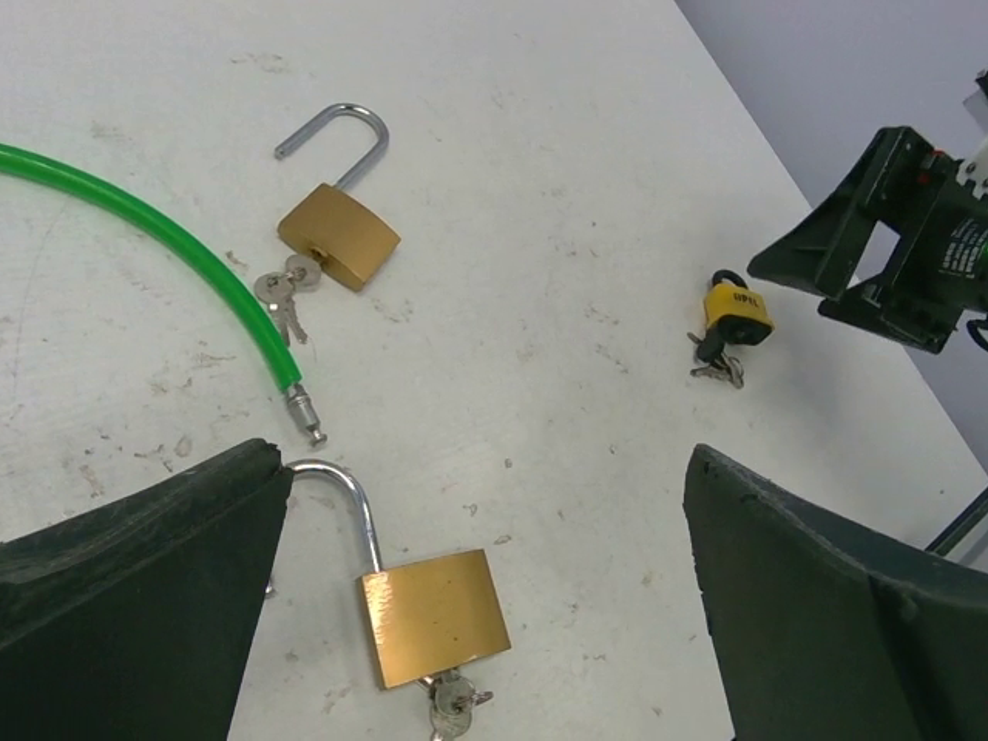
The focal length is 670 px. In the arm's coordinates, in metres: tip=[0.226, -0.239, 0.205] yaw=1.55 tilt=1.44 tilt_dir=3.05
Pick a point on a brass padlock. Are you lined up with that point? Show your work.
Brass padlock: at (436, 613)
Spot straight below the gripper: (288, 612)
Gap right in the picture ~ 0.064 m
Gap up in the picture ~ 0.002 m
Picture right, in the arm's axes = (cos(yaw), sin(yaw)) = (cos(1.55), sin(1.55)) = (0.021, 1.000)
Picture up, in the arm's axes = (-sin(yaw), cos(yaw)) = (-1.000, 0.021)
Move = gap right * picture right + gap up * picture up = 0.064 * (0.021, 1.000) + 0.002 * (-1.000, 0.021) = (-0.001, 0.064) m
New position = tip + move = (0.226, -0.239) + (-0.001, 0.064) = (0.225, -0.175) m
Length of the move = sqrt((-0.001)**2 + 0.064**2) = 0.064 m
Lined up (within 0.02 m)? 0.064 >= 0.02, so no
